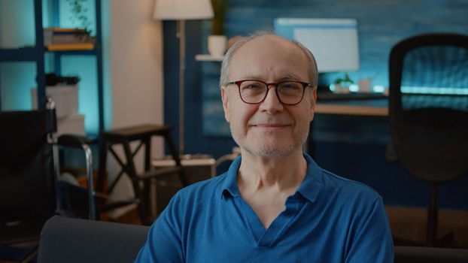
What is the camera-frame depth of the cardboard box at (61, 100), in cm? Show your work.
Edges: (31, 101), (78, 101)
Actual size across the line of sight ~ 26.0 cm
Size in the image = 78 - 31 = 47 px
Focal length ~ 690 px
Distance from the camera = focal length * actual size / size in the image = 690 * 26.0 / 47 = 381.7 cm
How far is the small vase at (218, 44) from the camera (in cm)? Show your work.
Edges: (217, 35), (217, 56)
Actual size across the line of sight ~ 14.9 cm
Size in the image = 56 - 35 = 21 px
Distance from the camera = focal length * actual size / size in the image = 690 * 14.9 / 21 = 489.6 cm
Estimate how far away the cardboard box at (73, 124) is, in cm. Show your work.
Edges: (57, 124), (84, 124)
Actual size across the line of sight ~ 15.6 cm
Size in the image = 84 - 57 = 27 px
Distance from the camera = focal length * actual size / size in the image = 690 * 15.6 / 27 = 398.7 cm
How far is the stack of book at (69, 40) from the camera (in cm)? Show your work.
Edges: (43, 39), (95, 39)
Actual size across the line of sight ~ 28.3 cm
Size in the image = 95 - 43 = 52 px
Distance from the camera = focal length * actual size / size in the image = 690 * 28.3 / 52 = 375.5 cm
